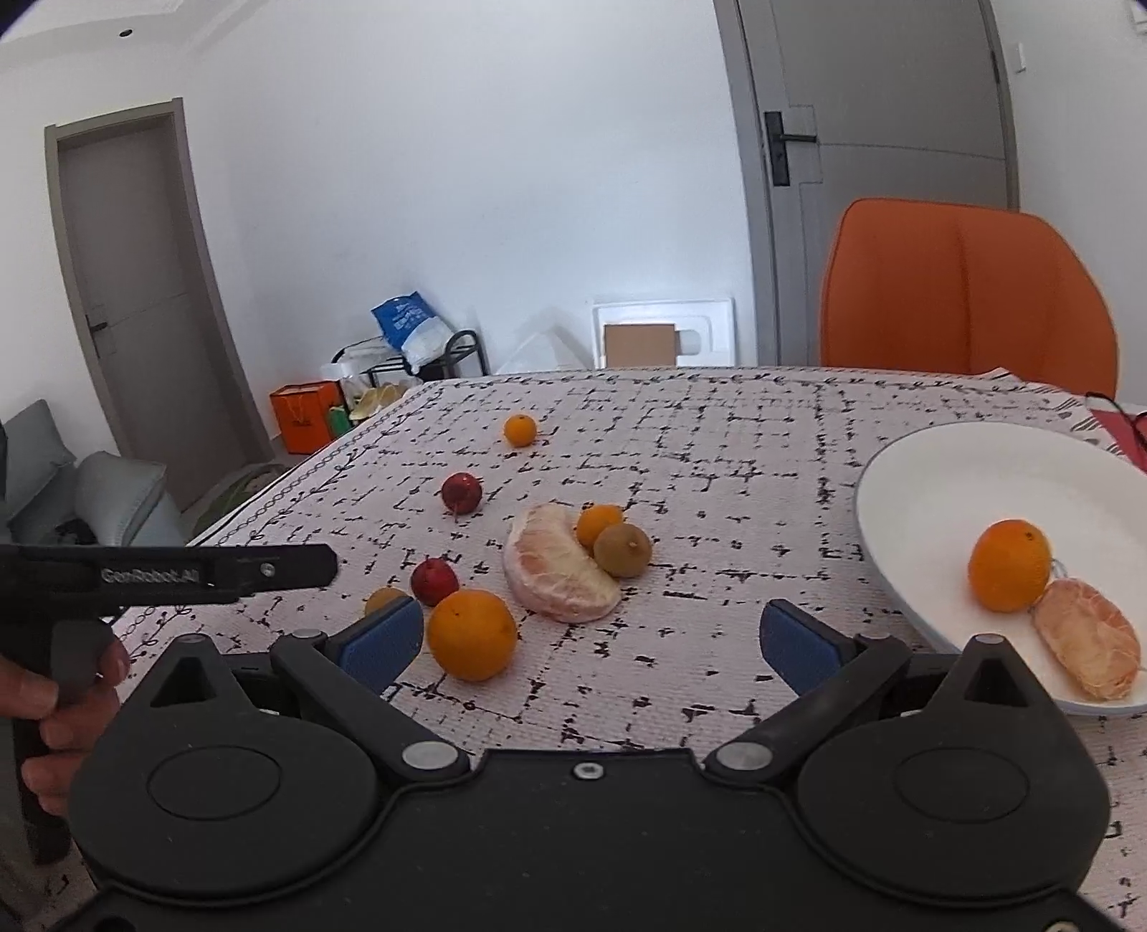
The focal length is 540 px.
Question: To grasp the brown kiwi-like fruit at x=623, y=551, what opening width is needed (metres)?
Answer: 0.027 metres.

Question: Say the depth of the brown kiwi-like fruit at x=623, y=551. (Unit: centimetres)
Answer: 24.9 centimetres.

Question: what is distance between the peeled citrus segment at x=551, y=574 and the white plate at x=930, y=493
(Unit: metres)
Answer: 0.198 metres.

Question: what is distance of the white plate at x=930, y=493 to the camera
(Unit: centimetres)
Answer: 23.8 centimetres.

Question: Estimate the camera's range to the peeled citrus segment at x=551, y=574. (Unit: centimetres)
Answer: 24.3 centimetres.

